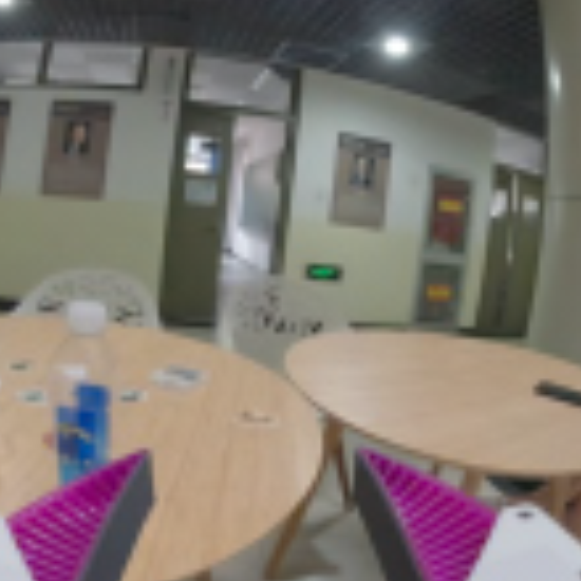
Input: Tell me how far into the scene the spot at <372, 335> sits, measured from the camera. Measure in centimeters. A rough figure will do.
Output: ~130 centimeters
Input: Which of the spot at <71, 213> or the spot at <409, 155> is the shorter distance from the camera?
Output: The spot at <71, 213>
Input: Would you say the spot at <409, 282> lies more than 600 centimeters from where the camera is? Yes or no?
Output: No
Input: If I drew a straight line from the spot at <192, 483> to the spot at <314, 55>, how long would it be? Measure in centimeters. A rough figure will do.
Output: ~392 centimeters
